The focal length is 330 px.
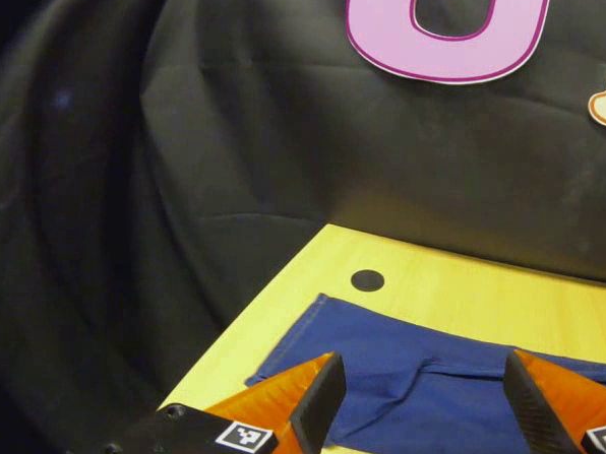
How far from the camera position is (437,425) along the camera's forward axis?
26.5cm

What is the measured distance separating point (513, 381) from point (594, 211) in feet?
1.361

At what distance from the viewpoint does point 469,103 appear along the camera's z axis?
36.0 cm

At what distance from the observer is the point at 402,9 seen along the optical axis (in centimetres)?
33.2

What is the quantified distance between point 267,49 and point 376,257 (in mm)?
457

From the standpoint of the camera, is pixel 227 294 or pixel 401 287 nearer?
pixel 401 287

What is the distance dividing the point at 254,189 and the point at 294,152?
142mm

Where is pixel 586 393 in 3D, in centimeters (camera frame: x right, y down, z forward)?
(9.2, 7.2, 6.9)

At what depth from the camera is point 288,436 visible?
0.279 feet

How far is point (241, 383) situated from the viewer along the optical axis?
1.190 feet

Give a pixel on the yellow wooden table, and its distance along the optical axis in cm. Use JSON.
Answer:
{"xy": [493, 290], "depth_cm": 44.6}

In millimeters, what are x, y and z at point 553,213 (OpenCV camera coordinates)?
(367, -23, 378)

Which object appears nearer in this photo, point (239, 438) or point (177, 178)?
point (239, 438)

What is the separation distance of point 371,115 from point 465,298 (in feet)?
1.166

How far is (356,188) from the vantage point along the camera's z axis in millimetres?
565

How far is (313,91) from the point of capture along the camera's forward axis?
0.486 metres

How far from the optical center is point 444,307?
1.441 ft
